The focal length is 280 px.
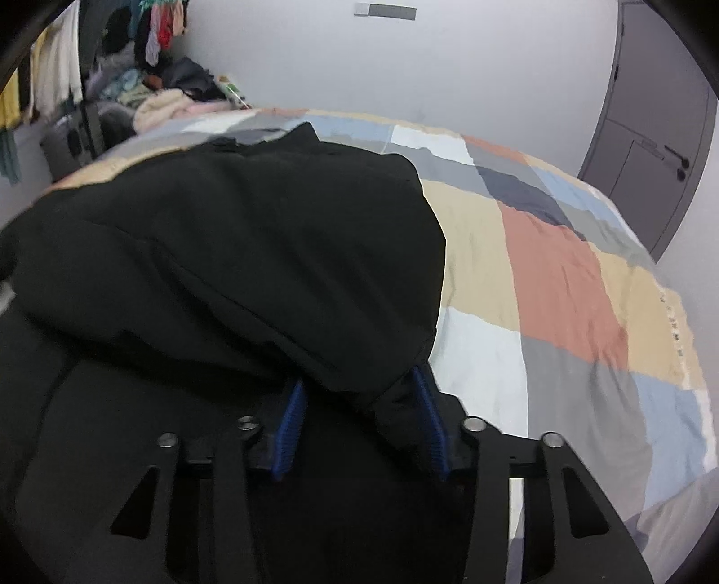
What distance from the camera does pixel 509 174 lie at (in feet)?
1.520

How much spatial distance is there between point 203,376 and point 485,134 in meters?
1.774

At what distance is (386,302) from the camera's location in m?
0.119

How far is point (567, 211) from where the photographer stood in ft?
1.289

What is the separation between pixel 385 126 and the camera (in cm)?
59.6

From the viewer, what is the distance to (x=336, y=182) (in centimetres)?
13.3

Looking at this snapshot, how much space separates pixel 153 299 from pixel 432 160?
48.7 cm

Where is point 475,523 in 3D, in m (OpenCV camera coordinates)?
(0.024, 0.046, 0.039)

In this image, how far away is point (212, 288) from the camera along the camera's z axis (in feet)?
0.335

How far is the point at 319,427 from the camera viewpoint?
0.119 m

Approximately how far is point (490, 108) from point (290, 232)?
169.9cm

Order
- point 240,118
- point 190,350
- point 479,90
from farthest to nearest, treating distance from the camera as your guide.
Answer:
point 479,90 > point 240,118 > point 190,350

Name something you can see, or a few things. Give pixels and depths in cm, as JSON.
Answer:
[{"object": "patchwork quilt", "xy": [561, 270], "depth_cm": 26.8}, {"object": "jacket", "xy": [225, 246], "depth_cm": 10.9}]

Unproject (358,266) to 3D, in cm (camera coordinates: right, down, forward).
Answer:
(0.0, -1.5, 11.7)

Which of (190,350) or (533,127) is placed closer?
(190,350)

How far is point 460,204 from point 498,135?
1446 mm

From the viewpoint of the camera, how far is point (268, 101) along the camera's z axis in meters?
1.402

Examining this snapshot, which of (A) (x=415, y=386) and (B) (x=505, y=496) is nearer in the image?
(B) (x=505, y=496)
